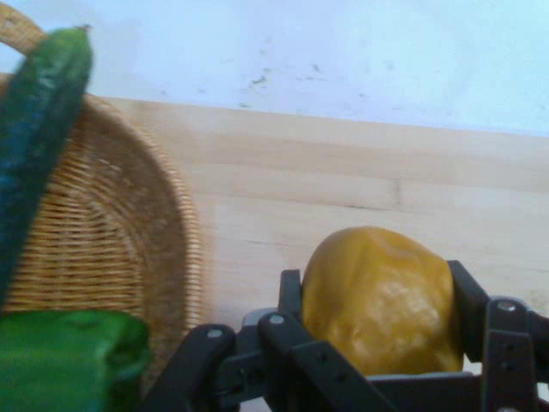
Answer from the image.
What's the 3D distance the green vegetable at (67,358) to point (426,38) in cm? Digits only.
34.0
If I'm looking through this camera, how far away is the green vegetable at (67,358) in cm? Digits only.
26.2
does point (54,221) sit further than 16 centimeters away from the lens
Yes
